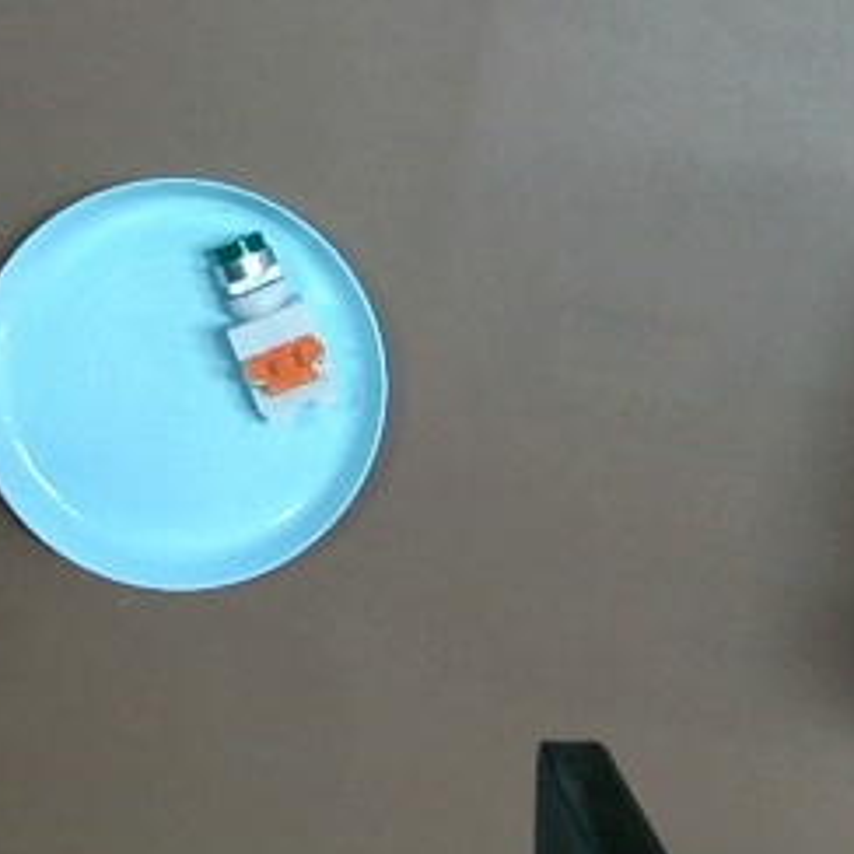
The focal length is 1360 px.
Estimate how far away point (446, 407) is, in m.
0.609
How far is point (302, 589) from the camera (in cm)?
62.1
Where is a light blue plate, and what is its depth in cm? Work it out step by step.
Position in the image: (127, 442)
Edge pixels: (178, 180), (178, 589)
Apparent size = 589 − 180 = 409 px
Physical size ≈ 18.3 cm
Distance = focal length × physical size / apparent size = 1360 × 18.3 / 409 = 60.9 cm
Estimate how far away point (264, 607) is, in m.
0.623
